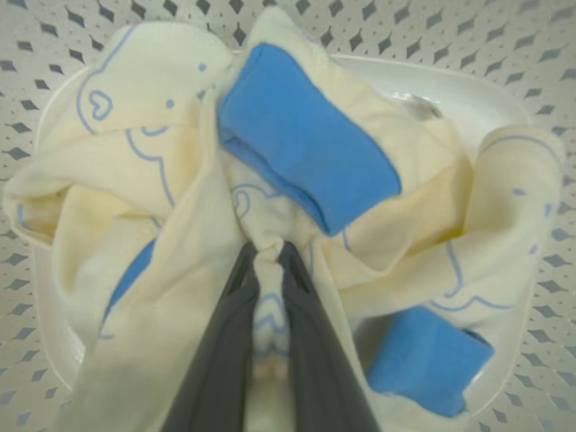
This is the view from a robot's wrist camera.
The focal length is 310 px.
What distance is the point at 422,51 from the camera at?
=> 12cm
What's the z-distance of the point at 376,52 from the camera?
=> 12cm
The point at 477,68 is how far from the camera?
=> 12cm
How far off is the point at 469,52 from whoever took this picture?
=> 11cm
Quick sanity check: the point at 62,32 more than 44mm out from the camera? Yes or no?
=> yes
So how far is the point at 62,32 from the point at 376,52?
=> 12cm
